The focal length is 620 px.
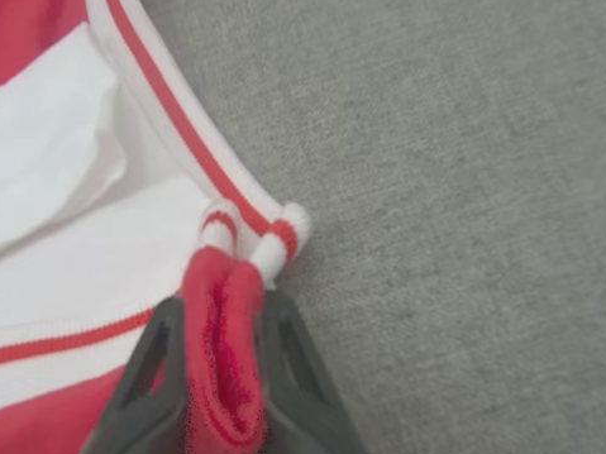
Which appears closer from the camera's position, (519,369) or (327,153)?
(519,369)

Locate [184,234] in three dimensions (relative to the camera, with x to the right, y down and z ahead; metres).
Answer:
(-0.022, 0.002, 0.115)

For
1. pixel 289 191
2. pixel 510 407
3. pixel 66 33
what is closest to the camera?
pixel 510 407

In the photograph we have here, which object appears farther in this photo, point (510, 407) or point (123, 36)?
point (123, 36)

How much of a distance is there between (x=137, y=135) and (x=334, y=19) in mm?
53

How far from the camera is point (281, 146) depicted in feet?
0.43

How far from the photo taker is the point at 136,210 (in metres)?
0.12

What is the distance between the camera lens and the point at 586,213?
4.50 inches

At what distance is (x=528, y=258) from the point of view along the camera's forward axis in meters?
0.11

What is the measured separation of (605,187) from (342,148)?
4.6 cm

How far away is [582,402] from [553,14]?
77mm

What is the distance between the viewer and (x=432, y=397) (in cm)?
10.5

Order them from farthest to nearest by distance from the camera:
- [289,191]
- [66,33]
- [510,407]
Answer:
[66,33] > [289,191] > [510,407]

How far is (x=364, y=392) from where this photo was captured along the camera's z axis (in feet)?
0.35

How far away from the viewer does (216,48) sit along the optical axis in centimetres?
14.7

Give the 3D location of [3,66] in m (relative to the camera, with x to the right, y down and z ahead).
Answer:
(-0.073, -0.039, 0.145)

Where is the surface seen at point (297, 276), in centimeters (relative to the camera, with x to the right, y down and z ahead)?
(-0.1, 0.9, 11.7)

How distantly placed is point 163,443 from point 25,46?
114 mm

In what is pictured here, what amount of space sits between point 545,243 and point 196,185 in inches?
2.47

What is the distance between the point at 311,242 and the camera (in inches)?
4.70

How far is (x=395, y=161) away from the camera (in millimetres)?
124

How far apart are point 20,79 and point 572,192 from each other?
4.48 inches
